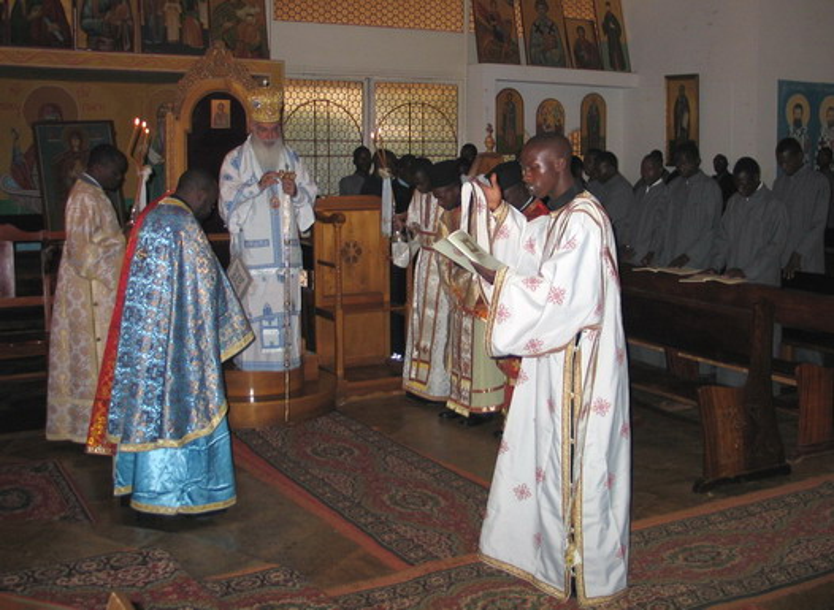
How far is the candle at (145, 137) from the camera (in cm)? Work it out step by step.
Edges: (146, 122), (141, 155)
Real span ~ 18.8 cm
Span in the image = sqrt((146 - 141)**2 + (155 - 122)**2) = 33 px
Focal length ~ 960 px
Depth = focal length * real span / span in the image = 960 * 18.8 / 33 = 546.9 cm
